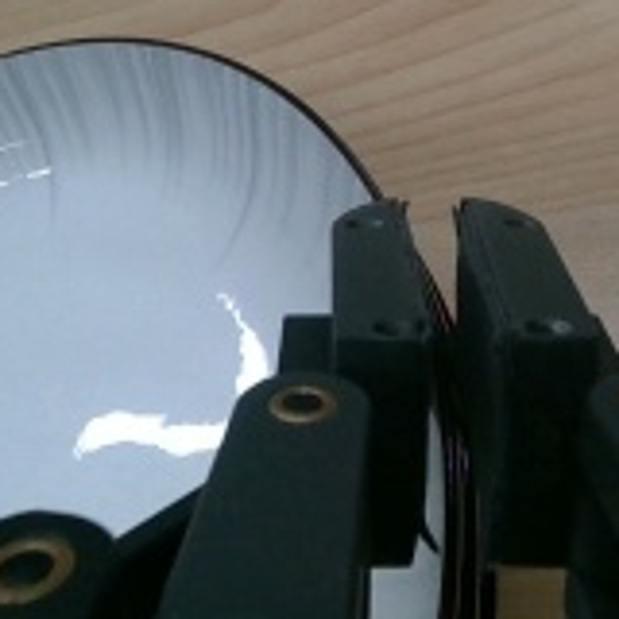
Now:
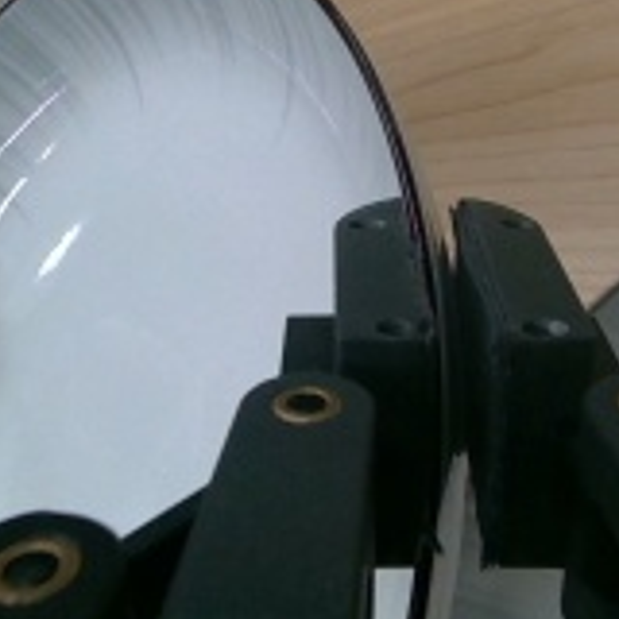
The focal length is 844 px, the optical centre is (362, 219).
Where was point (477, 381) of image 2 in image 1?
on the gripper
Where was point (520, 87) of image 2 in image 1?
out of view
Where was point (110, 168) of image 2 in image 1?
out of view
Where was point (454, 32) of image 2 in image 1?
out of view
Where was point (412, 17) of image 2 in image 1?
out of view
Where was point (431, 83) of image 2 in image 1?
out of view
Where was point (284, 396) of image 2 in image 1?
on the gripper
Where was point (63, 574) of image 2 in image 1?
on the gripper
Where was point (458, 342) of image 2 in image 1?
on the gripper
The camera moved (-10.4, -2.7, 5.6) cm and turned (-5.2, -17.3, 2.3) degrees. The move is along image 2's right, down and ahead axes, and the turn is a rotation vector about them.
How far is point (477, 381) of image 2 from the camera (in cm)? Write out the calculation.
Match in image 1: it moves with the camera, so can't triangulate
Depth by eye ≈ 8.0 cm
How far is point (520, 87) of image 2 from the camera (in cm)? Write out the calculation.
Match in image 1: out of view, so can't triangulate
Depth by eye ≈ 24.1 cm
